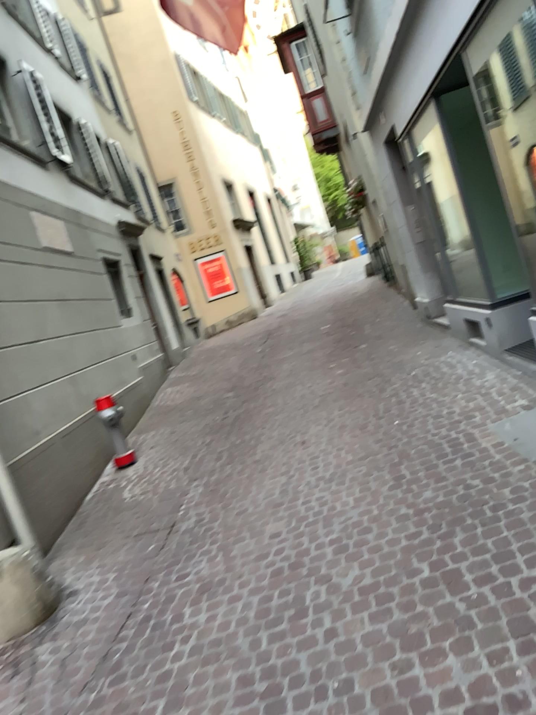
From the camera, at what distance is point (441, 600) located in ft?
7.91

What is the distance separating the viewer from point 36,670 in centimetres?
313

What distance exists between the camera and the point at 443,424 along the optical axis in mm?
4289

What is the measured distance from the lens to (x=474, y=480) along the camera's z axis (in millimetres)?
3270

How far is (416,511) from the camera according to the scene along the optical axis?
10.5 ft

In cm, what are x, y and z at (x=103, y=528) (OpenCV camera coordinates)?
(-131, 136, 472)

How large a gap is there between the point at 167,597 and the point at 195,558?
37 centimetres

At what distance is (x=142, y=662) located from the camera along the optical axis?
289 cm

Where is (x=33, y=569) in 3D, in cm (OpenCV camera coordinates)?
(-145, 132, 369)

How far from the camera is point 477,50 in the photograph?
12.5 ft

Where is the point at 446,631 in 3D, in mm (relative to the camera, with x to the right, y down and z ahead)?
(665, 1032, 2242)

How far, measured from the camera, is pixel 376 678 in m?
2.16

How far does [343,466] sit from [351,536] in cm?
107

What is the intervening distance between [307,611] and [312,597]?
0.10 metres

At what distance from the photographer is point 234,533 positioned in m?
3.86
